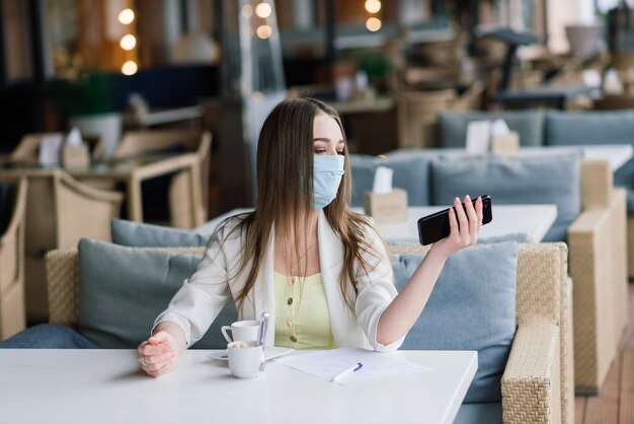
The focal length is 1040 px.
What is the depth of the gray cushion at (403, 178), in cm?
438.7
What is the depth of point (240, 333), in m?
1.95
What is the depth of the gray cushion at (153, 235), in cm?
300.0
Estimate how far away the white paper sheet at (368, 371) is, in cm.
193.7
